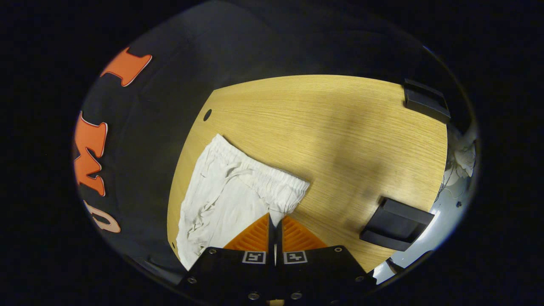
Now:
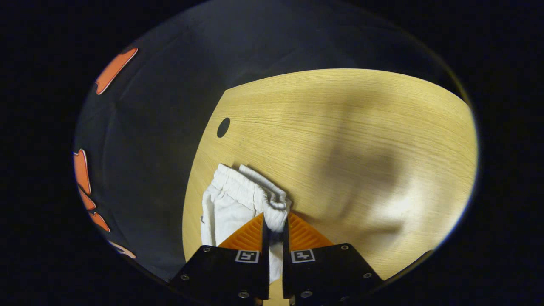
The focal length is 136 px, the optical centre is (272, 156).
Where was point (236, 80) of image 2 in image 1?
[222, 83]
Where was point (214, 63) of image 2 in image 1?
[207, 72]
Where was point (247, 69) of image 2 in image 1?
[230, 75]
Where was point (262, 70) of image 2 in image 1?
[241, 76]
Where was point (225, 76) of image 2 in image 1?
[213, 79]
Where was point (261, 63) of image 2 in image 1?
[241, 70]
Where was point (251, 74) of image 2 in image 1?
[233, 78]
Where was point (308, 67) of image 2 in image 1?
[274, 73]
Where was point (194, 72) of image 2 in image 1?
[194, 78]
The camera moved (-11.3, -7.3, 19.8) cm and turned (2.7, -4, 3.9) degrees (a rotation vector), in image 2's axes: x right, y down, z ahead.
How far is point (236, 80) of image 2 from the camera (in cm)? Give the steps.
Same point in image 1: (222, 83)
Lens distortion: too large to triangulate
Depth ≈ 37.5 cm
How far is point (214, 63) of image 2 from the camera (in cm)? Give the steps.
Same point in image 1: (207, 72)
Lens distortion: too large to triangulate
Depth ≈ 28.2 cm
